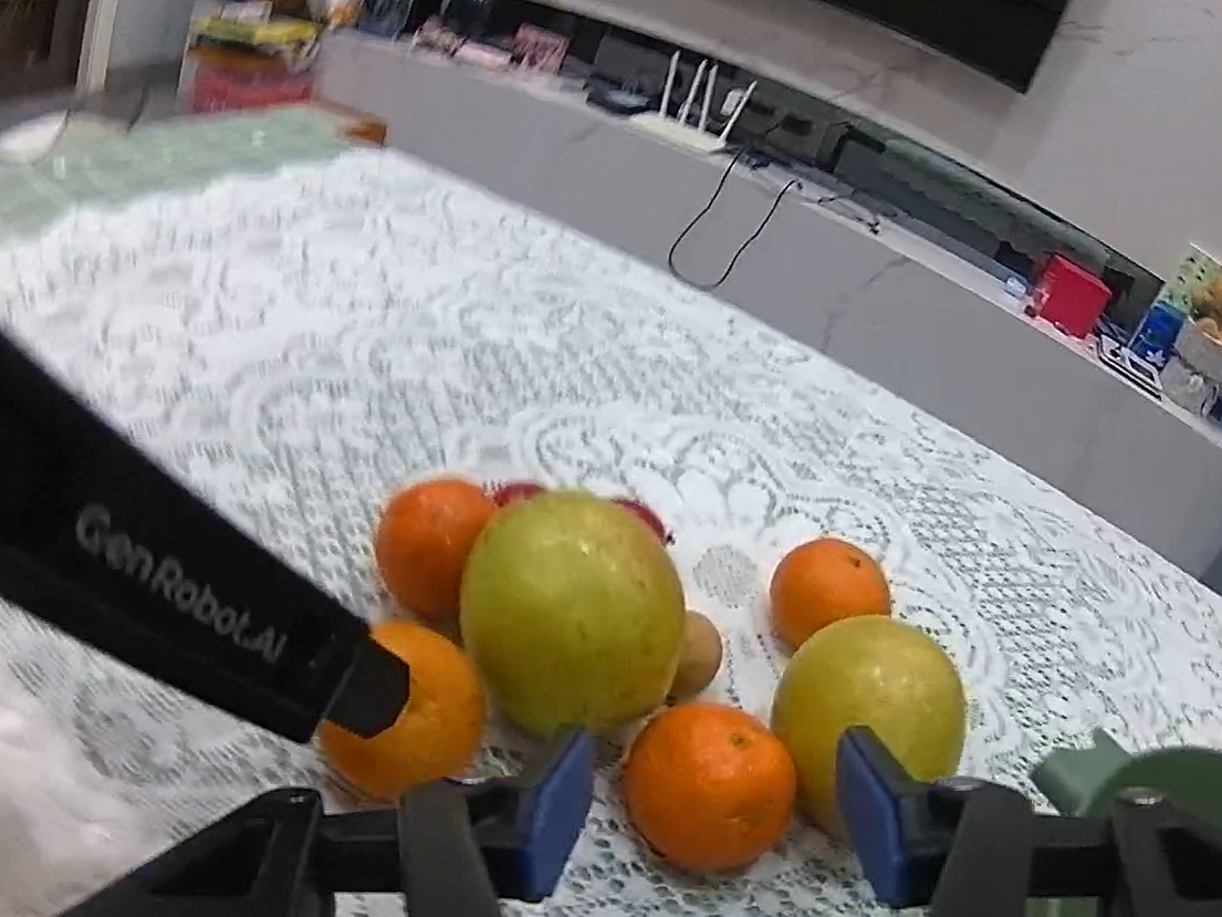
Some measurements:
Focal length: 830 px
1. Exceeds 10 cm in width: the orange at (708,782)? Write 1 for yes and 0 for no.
0
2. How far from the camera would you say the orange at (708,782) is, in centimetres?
Looks like 20.6 cm.
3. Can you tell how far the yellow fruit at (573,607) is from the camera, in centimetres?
Close to 21.0 cm.
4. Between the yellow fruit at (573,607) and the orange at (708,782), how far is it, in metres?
It's about 0.057 m.
